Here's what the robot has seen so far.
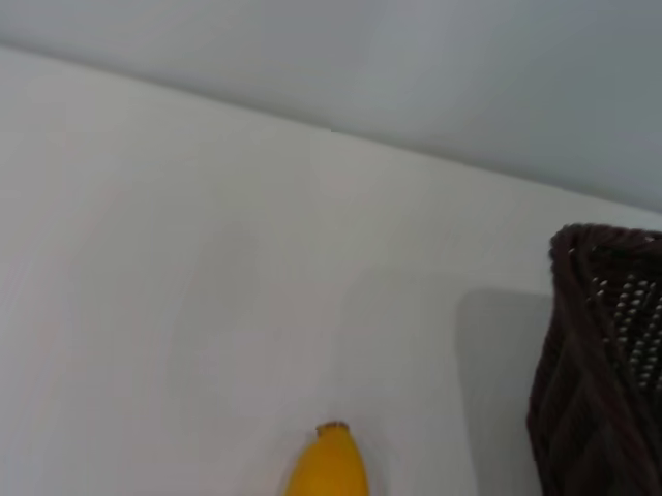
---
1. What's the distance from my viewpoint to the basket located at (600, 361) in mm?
239 mm
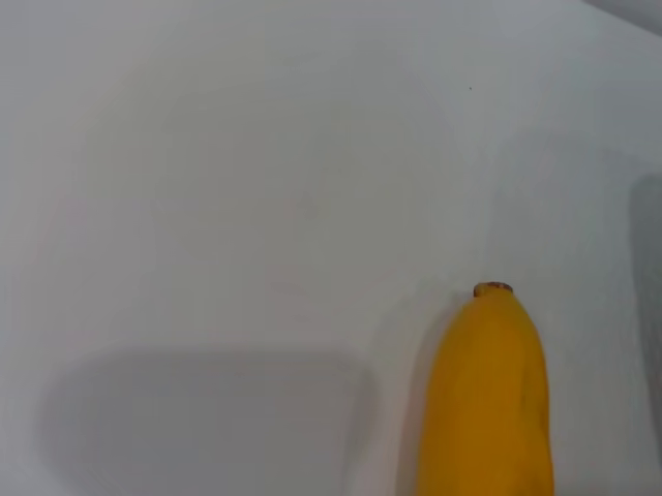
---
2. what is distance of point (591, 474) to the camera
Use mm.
223 mm
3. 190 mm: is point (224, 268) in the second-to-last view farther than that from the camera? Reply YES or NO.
YES
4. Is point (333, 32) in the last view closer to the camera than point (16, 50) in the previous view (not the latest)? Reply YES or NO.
YES
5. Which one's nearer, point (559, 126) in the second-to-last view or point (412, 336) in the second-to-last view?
point (412, 336) in the second-to-last view
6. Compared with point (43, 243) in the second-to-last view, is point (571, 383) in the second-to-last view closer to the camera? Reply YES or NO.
YES
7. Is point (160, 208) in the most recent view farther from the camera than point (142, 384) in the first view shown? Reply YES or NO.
NO
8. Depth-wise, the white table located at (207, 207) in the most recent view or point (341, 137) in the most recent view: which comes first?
the white table located at (207, 207) in the most recent view
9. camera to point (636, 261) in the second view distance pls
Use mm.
287 mm
